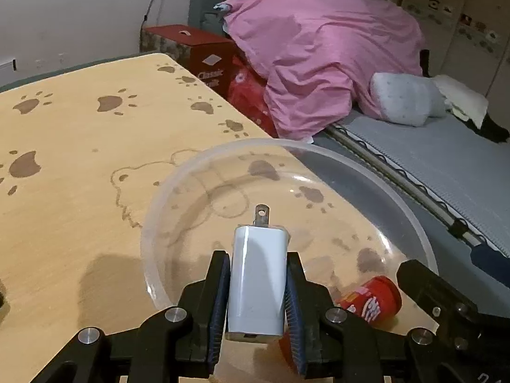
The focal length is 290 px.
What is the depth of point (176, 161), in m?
0.278
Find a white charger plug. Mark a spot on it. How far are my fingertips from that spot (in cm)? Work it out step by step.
Where the fingertips would meet: at (253, 261), depth ≈ 13.1 cm
White charger plug: at (259, 247), depth ≈ 10.9 cm
Forward = object depth − fingertip depth = 10.9 − 13.1 = -2.2 cm
Right of the fingertips ≈ 0.2 cm
Down from the fingertips ≈ -1.1 cm
Distance = √(forward² + right² + down²) = √((-2.2)² + 0.2² + (-1.1)²) = 2.5 cm
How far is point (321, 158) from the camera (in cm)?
28.2
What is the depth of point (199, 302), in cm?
8.3
